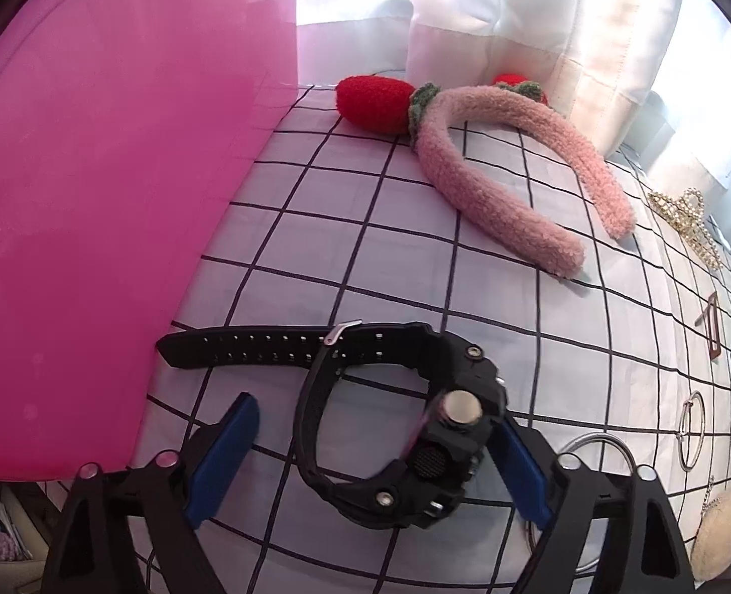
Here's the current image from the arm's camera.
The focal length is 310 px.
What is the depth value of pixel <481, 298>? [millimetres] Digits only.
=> 138
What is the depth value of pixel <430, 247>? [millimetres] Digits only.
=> 151
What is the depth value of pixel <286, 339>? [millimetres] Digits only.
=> 113
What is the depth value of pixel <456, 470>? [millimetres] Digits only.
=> 60
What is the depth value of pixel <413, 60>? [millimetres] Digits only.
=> 217
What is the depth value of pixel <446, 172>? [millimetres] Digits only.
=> 152
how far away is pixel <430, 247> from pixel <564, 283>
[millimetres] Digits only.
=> 77
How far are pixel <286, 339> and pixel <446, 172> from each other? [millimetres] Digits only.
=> 117
